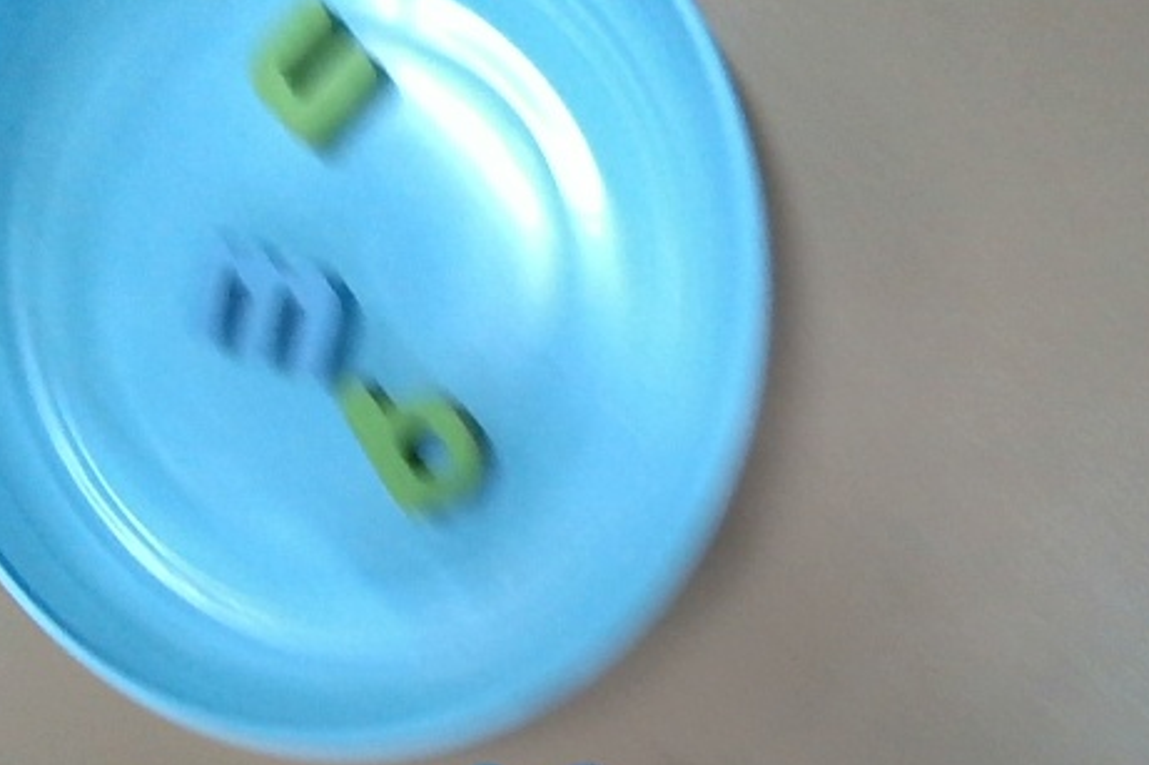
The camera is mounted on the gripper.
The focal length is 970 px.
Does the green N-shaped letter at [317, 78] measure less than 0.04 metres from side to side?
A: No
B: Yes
B

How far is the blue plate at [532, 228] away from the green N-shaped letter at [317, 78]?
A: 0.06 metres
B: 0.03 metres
A

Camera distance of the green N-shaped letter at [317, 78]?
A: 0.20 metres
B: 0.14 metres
A

